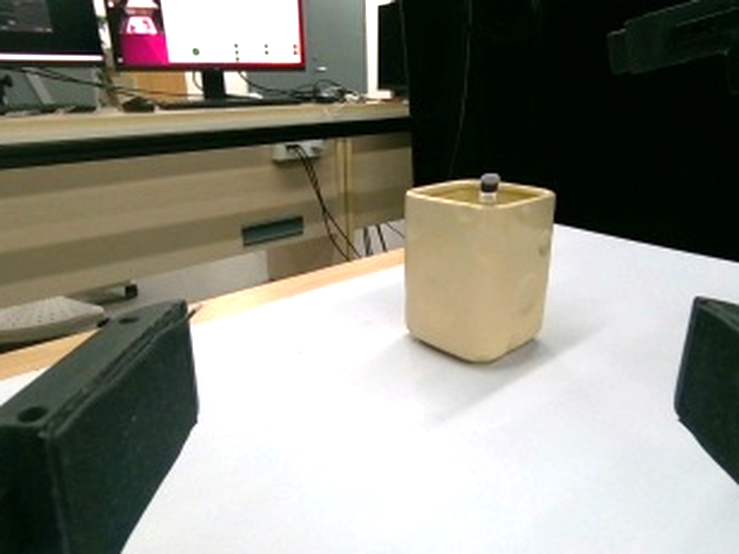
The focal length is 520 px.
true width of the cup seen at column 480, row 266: 98 mm
